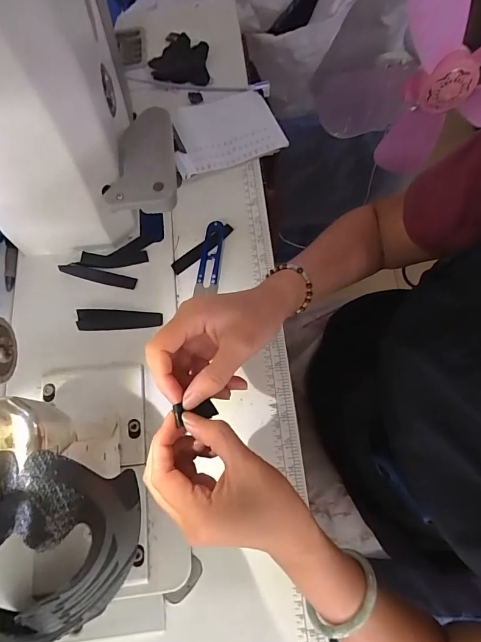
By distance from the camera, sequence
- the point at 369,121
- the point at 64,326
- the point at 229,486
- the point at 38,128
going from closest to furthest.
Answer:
the point at 229,486 → the point at 38,128 → the point at 64,326 → the point at 369,121

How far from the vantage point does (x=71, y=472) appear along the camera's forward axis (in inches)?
8.54

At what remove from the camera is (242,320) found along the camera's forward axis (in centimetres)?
27.4

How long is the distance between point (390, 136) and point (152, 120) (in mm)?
362

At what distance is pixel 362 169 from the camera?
0.768 metres

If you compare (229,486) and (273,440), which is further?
(273,440)

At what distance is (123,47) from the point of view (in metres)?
0.543

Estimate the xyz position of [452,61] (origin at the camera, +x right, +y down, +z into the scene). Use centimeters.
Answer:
(24.8, -30.4, 44.1)

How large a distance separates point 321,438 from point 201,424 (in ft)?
1.104

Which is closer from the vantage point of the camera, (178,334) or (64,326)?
(178,334)

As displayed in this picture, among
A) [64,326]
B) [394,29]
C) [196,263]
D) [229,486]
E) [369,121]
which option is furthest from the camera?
[394,29]

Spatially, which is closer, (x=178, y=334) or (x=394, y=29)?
(x=178, y=334)

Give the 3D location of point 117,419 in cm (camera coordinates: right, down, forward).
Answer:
(-12.3, 9.8, 37.5)

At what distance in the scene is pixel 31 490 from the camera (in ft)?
0.651

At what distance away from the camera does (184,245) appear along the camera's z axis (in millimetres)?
453

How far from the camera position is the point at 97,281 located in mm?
429

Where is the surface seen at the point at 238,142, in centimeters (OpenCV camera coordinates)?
(-0.3, -22.4, 47.4)

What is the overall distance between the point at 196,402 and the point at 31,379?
22.5cm

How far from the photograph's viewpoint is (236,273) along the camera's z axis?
16.96 inches

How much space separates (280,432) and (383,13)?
2.037 feet

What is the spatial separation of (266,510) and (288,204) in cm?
68.8

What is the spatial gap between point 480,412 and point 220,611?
0.285m

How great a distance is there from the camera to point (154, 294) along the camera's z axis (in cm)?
42.8
